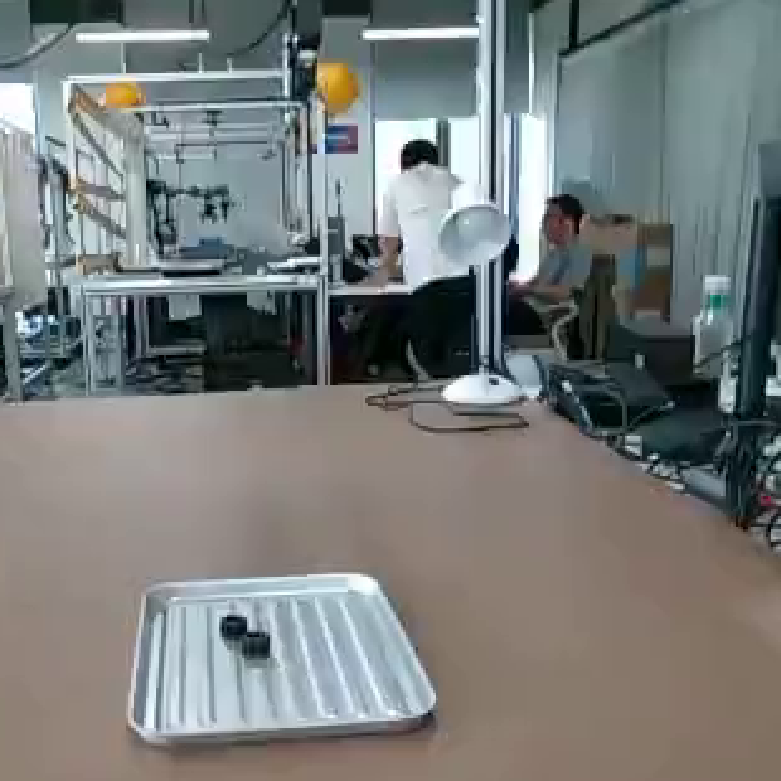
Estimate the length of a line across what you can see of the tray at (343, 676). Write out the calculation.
Physical span ≈ 20.0 cm
Edge pixels: (134, 666), (413, 650)
Apparent span = √((413 − 134)² + (666 − 650)²) = 279 px
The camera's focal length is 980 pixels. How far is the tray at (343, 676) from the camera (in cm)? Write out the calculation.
Depth = focal length × physical span ÷ apparent span = 980 × 20.0 ÷ 279 = 70.3 cm
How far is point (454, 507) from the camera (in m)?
1.069
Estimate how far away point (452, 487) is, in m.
1.148
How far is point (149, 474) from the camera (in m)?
1.247
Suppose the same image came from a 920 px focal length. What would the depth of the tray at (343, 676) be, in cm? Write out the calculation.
Depth = focal length × physical span ÷ apparent span = 920 × 20.0 ÷ 279 = 65.9 cm
